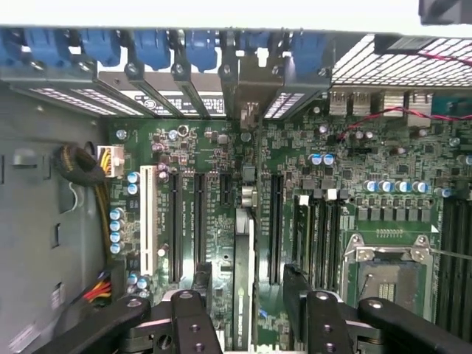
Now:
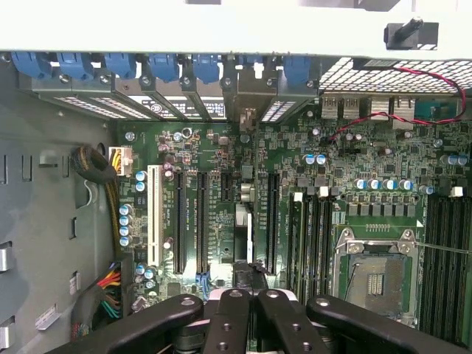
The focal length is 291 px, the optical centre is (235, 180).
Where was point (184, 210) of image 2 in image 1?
[180, 214]
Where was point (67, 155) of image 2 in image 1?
[49, 154]
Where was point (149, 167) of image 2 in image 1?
[142, 167]
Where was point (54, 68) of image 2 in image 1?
[26, 53]
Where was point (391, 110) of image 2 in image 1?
[406, 105]
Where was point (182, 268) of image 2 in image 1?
[178, 277]
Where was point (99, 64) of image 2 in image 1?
[78, 49]
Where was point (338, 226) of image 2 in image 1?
[346, 232]
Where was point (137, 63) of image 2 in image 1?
[122, 48]
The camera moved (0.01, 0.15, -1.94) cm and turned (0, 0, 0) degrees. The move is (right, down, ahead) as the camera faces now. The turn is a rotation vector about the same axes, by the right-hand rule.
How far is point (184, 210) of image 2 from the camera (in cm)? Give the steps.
Same point in image 1: (180, 214)
Lens distortion: small
With the camera's turn undone = (180, 214) rotated by (0, 0, 0) degrees = (180, 214)
Disparity in x = 180 − 184 = -4 px, too small to triangulate
Estimated depth ≈ 25.7 cm
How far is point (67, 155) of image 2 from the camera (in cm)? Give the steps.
Same point in image 1: (49, 154)
Lens distortion: small
With the camera's turn undone = (49, 154) rotated by (0, 0, 0) degrees = (49, 154)
Disparity in x = 49 − 67 = -18 px
Pixels from centre = 49 − 235 = -186 px
Depth = (focal length × move right − pixels from centre × move ahead) ÷ disparity = (291 × 0.01 − (-186) × (-1.94)) ÷ (-18) = (2.91 − 360.84) ÷ (-18) = -357.93 ÷ (-18) = 19.9 cm
